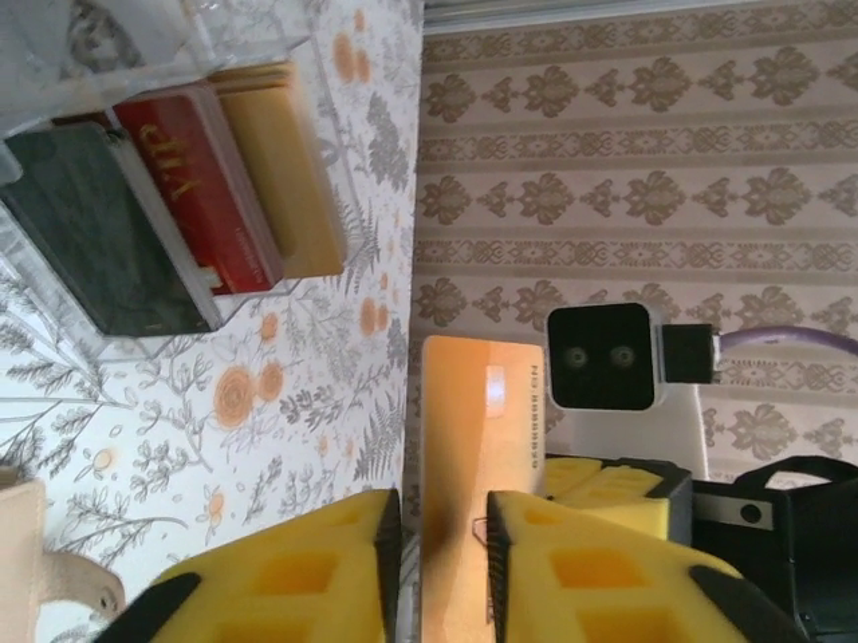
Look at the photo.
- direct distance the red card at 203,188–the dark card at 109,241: 41 mm
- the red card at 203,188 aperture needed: 34 mm
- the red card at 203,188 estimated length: 84 mm
